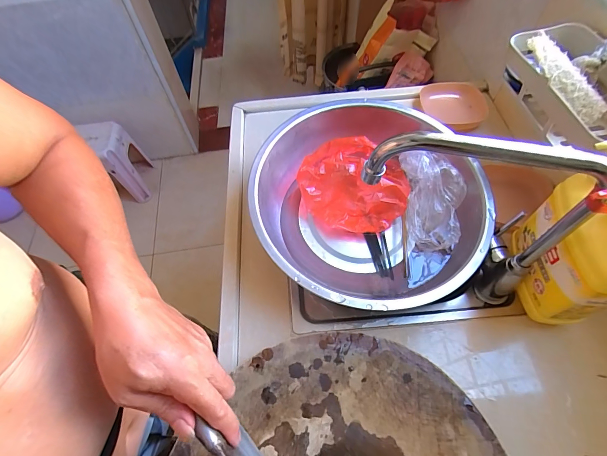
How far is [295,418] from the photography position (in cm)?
38.2

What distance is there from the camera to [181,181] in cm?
178.2

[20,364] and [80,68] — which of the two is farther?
[80,68]

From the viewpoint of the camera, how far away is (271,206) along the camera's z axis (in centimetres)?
56.7

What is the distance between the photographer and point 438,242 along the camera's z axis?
0.521 meters

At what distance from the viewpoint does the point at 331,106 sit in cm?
59.5

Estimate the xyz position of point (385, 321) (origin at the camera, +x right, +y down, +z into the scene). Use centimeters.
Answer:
(12.7, 14.4, 49.2)

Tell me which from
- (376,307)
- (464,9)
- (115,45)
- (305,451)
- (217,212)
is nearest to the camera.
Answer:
(305,451)

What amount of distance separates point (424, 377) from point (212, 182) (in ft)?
5.093

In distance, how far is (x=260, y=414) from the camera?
1.263 ft

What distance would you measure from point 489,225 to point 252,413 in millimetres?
425

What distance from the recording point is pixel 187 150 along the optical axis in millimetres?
1826

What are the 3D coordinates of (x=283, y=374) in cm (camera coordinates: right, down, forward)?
(-2.5, 18.7, 40.7)

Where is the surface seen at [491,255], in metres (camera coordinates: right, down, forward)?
(0.279, 0.041, 0.473)

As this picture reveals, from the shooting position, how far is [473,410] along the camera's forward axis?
384 mm

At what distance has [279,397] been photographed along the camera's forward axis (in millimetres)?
394

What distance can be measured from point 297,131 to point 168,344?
442 millimetres

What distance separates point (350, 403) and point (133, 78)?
157.8 cm

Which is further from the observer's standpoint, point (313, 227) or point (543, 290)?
point (313, 227)

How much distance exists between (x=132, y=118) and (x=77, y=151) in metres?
1.452

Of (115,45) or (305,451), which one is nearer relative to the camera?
(305,451)

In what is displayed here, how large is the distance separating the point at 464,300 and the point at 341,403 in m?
0.268

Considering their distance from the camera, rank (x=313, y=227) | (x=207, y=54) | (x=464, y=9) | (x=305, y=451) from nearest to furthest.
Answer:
(x=305, y=451) → (x=313, y=227) → (x=464, y=9) → (x=207, y=54)
